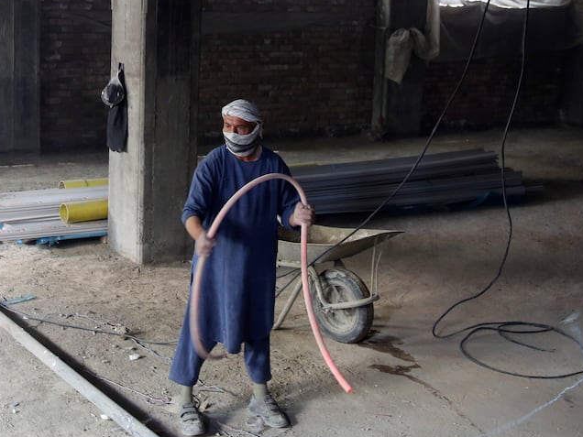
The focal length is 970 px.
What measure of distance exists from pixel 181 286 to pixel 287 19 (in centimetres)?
683

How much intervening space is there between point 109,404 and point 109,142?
2.89 m

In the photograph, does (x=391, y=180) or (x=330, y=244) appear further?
(x=391, y=180)

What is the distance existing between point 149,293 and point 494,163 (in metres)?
4.72

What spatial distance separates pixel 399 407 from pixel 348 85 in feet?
29.7

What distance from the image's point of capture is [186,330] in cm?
482

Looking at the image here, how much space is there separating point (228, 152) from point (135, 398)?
1.46 metres

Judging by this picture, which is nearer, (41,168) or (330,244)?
(330,244)

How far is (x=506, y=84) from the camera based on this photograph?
15.2 metres

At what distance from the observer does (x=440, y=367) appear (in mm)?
5983

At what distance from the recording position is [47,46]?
11548 millimetres

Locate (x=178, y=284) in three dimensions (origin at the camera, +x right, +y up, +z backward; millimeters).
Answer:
(-834, -482, -7156)

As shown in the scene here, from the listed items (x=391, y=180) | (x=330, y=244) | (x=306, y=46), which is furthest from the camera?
(x=306, y=46)

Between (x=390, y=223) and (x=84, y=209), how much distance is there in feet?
9.77

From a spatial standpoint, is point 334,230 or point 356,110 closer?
point 334,230

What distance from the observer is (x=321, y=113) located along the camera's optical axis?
13864mm

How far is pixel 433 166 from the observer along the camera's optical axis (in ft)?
32.7

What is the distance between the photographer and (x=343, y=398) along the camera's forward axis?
5463mm

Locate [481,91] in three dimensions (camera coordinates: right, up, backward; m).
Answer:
(2.83, 1.93, -14.89)

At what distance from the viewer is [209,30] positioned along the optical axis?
12.5m

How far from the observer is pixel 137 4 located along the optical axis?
7.17 m

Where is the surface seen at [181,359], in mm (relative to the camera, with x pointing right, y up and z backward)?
(-548, -697, -4882)

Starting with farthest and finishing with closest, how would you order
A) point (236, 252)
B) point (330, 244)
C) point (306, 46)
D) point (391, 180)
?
1. point (306, 46)
2. point (391, 180)
3. point (330, 244)
4. point (236, 252)
